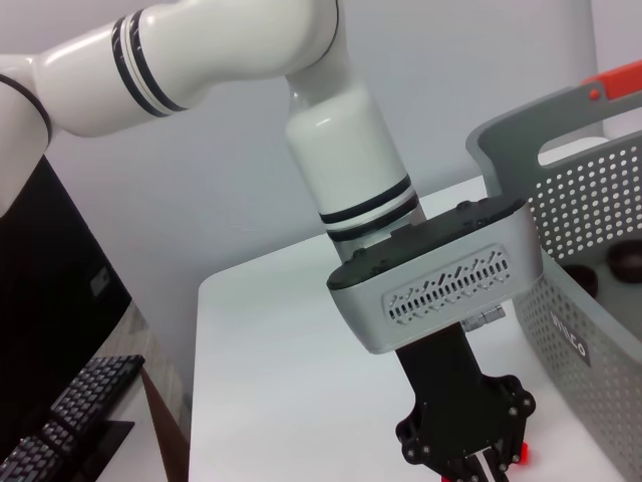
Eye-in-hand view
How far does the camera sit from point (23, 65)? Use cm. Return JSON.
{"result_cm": 38.3}

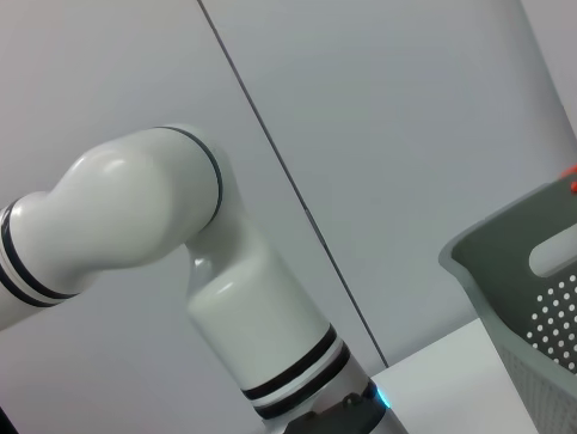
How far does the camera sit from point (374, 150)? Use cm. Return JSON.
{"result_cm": 79.7}

